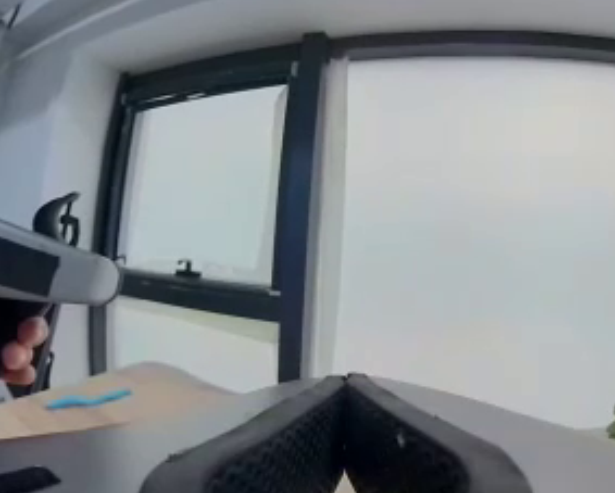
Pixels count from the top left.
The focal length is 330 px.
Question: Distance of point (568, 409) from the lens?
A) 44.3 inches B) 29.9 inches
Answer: B) 29.9 inches

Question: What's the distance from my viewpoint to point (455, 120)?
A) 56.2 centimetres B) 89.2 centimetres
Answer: B) 89.2 centimetres

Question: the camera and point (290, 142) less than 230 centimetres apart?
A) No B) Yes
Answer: B) Yes

